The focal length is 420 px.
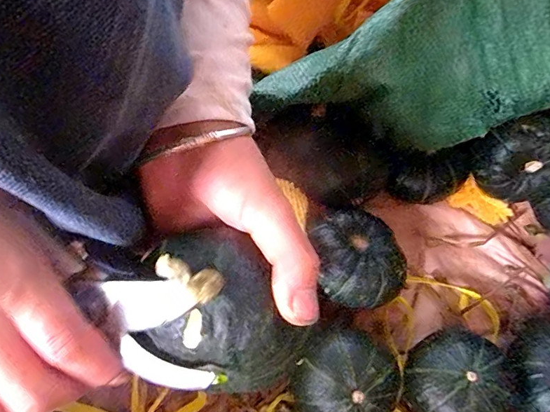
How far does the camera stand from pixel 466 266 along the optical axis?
46.9 centimetres

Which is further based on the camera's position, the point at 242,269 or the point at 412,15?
the point at 412,15

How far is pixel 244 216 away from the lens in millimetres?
197

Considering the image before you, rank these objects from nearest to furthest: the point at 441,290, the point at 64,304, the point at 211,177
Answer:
the point at 64,304
the point at 211,177
the point at 441,290

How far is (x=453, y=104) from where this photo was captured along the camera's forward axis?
40.0 cm

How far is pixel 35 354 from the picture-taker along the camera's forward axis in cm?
16.7

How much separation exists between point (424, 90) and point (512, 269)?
22.5 cm

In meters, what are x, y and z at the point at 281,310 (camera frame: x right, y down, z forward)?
(0.002, 0.047, 0.185)

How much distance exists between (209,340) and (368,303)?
236 mm

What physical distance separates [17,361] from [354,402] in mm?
259

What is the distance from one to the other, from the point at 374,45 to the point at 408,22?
3.2 cm

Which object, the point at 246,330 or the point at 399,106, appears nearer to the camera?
the point at 246,330

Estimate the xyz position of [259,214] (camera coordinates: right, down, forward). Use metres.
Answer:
(-0.007, 0.004, 0.194)

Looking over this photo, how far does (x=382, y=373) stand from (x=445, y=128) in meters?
0.230

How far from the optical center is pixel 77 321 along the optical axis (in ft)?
0.562

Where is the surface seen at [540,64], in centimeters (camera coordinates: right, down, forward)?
(21.7, -11.6, 35.9)

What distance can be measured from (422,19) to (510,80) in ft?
0.314

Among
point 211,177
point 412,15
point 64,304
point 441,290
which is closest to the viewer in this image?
point 64,304

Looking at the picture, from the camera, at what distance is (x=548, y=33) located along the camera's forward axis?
1.129 feet

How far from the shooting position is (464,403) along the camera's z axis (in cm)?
35.2

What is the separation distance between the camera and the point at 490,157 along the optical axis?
0.435 metres

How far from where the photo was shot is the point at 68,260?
0.596 feet

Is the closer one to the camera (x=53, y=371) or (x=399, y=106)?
(x=53, y=371)
